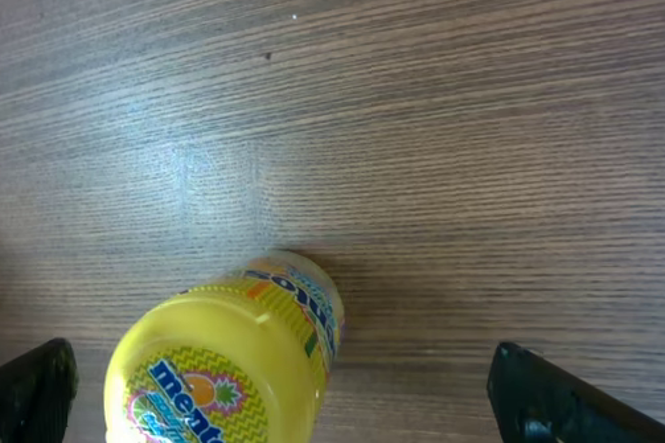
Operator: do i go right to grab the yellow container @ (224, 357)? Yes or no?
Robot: No.
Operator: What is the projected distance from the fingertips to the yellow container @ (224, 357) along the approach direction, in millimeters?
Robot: 5
